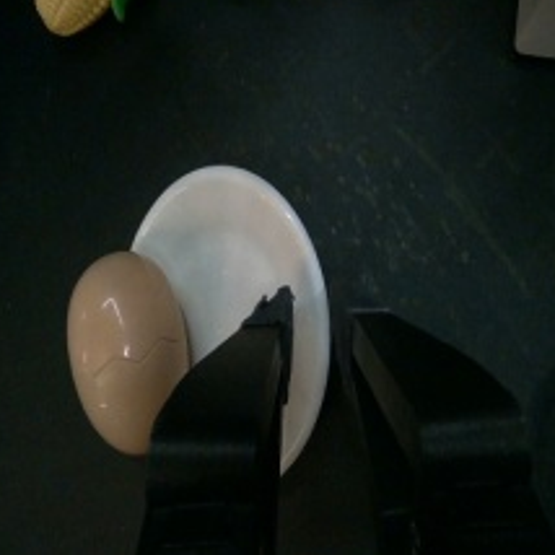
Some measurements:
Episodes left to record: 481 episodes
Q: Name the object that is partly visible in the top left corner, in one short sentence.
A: It looks like a toy corn cob.
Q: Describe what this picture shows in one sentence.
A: A black gripper reaches over a white oval-looking dish on a dark surface, with a brown toy egg beside the dish and part of a yellow toy corn cob at the top edge.
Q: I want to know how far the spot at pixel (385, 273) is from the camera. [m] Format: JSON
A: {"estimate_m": 0.172}
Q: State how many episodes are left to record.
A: 481 episodes
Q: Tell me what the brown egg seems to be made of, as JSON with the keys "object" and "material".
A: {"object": "brown egg", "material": "plastic"}
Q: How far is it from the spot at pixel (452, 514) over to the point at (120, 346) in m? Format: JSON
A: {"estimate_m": 0.115}
